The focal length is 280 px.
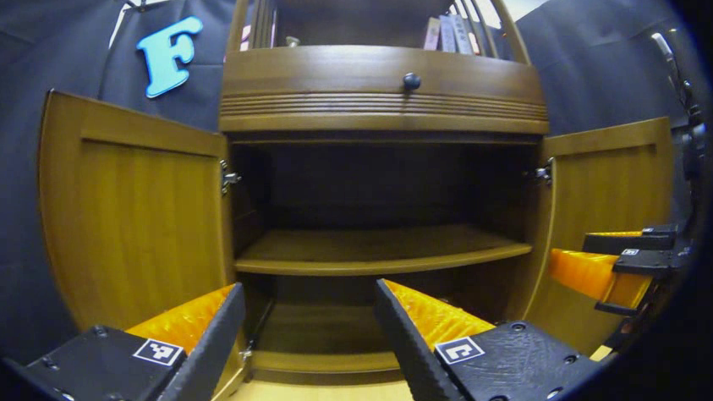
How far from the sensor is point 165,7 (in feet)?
1.723

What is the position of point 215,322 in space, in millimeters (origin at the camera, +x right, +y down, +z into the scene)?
(-53, 58, 88)

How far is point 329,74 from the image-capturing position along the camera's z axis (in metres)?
0.277

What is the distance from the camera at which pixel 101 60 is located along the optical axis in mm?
421

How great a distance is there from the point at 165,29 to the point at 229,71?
2.286ft

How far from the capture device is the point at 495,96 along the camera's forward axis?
300 mm

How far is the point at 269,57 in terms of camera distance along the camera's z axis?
26.8cm

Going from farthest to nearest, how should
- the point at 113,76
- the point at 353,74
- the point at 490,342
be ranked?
the point at 113,76
the point at 353,74
the point at 490,342

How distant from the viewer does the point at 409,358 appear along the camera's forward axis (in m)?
0.084

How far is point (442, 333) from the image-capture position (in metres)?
0.089

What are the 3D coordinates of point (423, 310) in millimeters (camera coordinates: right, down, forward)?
(31, 56, 109)

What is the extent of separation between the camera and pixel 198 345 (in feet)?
0.229

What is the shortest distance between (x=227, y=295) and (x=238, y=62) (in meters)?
0.297

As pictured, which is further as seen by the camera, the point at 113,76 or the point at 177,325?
the point at 113,76

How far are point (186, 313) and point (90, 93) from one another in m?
0.837

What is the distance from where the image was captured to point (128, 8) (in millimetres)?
454

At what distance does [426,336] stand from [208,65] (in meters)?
0.842

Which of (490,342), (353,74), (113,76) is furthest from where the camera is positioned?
(113,76)

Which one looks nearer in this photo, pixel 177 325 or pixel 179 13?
pixel 177 325

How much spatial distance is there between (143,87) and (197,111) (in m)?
0.229

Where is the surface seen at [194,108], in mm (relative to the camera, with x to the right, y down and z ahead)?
(-449, -283, 614)

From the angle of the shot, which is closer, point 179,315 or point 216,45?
point 179,315
